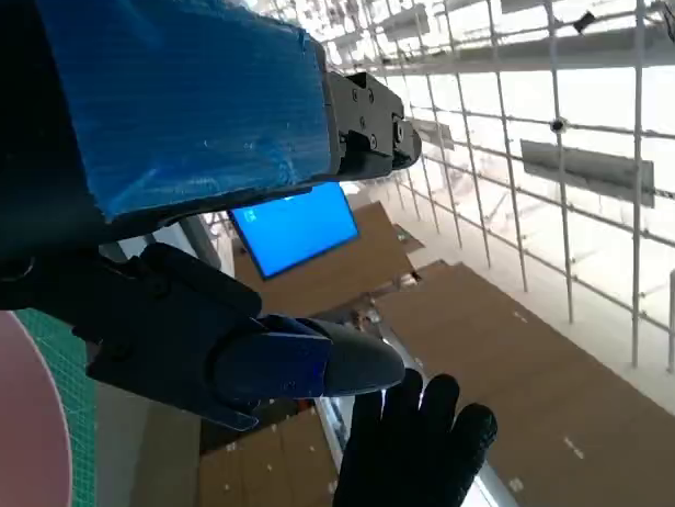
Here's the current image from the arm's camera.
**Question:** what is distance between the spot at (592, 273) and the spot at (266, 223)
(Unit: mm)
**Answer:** 2822 millimetres

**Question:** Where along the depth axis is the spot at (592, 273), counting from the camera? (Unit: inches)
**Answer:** 124.1 inches

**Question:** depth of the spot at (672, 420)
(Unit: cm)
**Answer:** 204.9 centimetres

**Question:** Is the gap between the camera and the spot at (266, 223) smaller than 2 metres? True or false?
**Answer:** true

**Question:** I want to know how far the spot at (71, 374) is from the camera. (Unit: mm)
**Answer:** 464 millimetres

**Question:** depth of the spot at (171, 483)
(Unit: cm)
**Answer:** 210.8 centimetres

